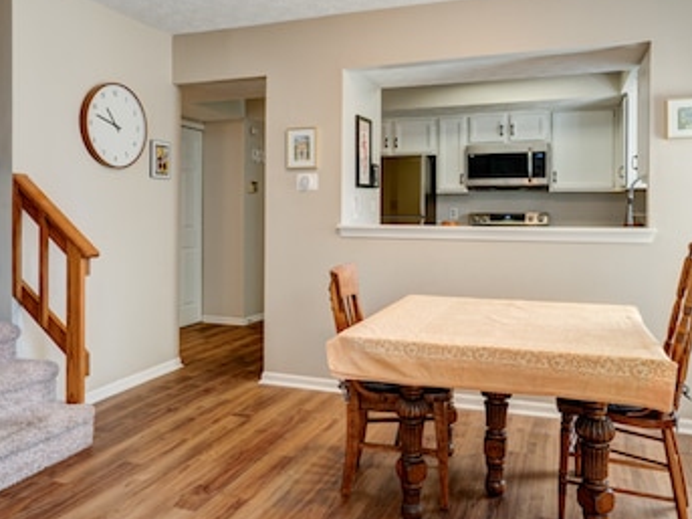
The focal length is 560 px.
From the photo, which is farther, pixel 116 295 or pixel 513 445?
pixel 116 295

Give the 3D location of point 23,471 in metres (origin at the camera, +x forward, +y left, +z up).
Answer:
(2.65, 1.46, -0.95)

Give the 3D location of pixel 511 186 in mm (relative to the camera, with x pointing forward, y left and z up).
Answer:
(5391, -1606, 722)

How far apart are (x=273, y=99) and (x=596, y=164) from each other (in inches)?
124

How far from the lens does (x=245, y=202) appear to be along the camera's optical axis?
593cm

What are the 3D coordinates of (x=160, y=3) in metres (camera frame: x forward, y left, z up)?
(3.46, 1.19, 1.64)

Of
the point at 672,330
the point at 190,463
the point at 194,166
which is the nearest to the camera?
the point at 672,330

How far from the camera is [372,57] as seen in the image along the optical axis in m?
3.65

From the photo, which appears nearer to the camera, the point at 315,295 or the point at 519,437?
the point at 519,437

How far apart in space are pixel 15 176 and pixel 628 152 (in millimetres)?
4212

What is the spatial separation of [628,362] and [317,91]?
272 cm

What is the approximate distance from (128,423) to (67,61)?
218 centimetres

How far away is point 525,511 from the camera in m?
2.37

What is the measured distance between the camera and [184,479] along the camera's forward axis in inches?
105

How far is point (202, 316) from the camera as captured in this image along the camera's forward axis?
621cm

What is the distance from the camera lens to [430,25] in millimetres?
3490

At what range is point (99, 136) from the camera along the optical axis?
141 inches

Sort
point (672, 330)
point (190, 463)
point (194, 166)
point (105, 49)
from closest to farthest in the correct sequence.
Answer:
1. point (672, 330)
2. point (190, 463)
3. point (105, 49)
4. point (194, 166)

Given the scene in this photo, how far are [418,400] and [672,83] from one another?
2.31m

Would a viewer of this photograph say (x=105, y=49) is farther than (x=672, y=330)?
Yes

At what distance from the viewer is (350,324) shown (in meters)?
2.65

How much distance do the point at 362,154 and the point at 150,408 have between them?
2.19 meters

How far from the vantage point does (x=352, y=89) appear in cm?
384
